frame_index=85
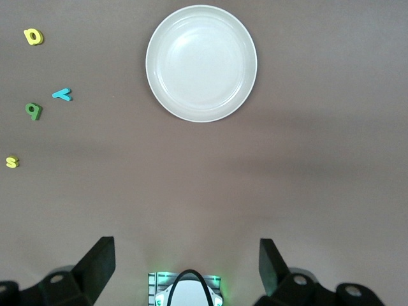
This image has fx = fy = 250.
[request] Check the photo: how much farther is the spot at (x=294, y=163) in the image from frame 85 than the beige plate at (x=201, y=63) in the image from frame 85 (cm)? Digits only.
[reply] 8.1
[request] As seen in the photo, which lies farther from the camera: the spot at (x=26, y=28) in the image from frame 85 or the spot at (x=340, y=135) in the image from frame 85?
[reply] spot at (x=340, y=135) in the image from frame 85
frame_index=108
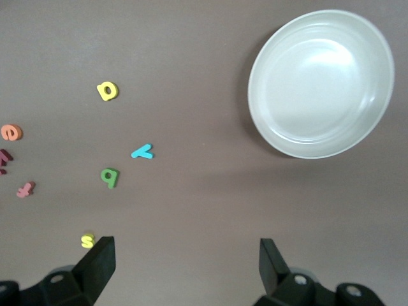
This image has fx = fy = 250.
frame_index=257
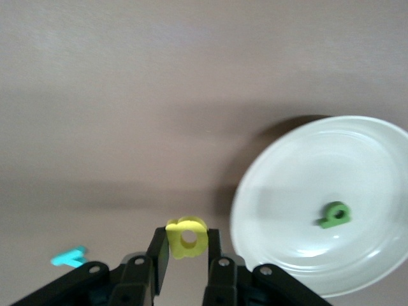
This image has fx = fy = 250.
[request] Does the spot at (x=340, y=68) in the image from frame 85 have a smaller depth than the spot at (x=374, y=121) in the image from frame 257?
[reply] No
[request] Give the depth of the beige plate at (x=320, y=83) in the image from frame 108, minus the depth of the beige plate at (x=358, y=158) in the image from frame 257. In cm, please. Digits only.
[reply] 11.3
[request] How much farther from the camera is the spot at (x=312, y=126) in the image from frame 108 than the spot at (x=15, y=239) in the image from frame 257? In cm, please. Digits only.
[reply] 11.3
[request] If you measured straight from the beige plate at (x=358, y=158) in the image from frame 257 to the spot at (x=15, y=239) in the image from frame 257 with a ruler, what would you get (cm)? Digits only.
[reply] 36.0
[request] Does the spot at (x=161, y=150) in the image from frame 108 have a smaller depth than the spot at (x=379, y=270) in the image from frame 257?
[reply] No
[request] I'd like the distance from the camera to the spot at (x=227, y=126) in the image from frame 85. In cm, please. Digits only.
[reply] 50.2
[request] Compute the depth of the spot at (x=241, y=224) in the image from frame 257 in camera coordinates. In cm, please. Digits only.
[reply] 24.2
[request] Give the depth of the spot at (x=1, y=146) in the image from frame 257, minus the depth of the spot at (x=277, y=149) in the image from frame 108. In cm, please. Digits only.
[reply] -13.3
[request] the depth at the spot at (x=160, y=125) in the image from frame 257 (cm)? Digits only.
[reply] 22.9
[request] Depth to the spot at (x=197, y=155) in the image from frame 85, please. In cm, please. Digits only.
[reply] 52.6
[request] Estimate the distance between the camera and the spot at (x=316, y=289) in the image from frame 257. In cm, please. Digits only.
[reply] 26.8
